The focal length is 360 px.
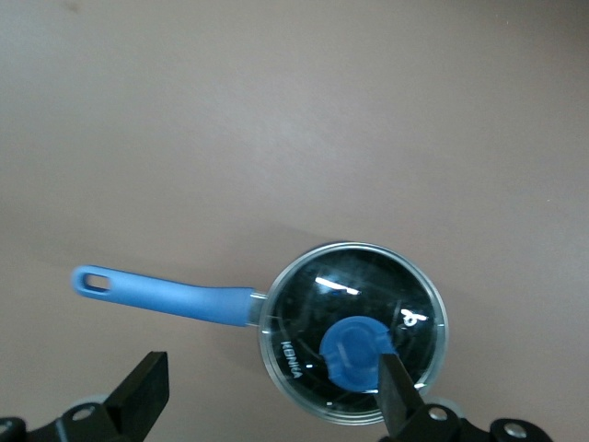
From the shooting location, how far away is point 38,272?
430 millimetres

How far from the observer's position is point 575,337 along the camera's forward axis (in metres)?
0.41

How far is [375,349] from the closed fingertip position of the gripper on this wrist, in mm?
152

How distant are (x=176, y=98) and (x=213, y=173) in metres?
0.10

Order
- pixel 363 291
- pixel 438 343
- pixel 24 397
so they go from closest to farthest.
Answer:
1. pixel 363 291
2. pixel 438 343
3. pixel 24 397

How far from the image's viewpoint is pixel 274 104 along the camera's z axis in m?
0.41

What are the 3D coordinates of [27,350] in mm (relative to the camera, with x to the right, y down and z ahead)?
(-333, 154, 435)

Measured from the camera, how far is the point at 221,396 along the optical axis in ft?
1.40

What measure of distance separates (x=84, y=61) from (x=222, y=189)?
22.2cm

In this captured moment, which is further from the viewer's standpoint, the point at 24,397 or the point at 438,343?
the point at 24,397

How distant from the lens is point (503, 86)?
39.8 centimetres

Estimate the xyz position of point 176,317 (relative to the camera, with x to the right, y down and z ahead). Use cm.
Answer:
(-14.5, 11.0, 42.5)

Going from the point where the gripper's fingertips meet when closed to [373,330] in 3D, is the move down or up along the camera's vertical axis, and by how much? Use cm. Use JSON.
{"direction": "down", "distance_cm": 2.4}

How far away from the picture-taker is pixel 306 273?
0.33 meters

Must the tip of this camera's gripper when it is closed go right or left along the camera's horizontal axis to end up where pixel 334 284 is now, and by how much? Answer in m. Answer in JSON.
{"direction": "right", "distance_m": 0.044}

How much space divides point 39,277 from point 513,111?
59.1 centimetres

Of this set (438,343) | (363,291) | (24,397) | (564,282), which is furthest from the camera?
(24,397)

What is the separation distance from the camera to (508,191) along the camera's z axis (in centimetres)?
40.3

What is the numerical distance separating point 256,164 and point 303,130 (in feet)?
0.22

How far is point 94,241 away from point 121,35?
24.5 cm

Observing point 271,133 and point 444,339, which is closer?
point 444,339

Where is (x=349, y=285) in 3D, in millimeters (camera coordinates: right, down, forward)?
(47, 55, 322)

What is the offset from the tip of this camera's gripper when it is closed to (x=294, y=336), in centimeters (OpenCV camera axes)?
(0.7, 4.0, 16.4)

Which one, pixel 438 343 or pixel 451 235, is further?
pixel 451 235

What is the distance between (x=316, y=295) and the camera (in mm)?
324

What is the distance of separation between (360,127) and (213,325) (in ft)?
0.94

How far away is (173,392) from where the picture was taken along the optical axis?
429 mm
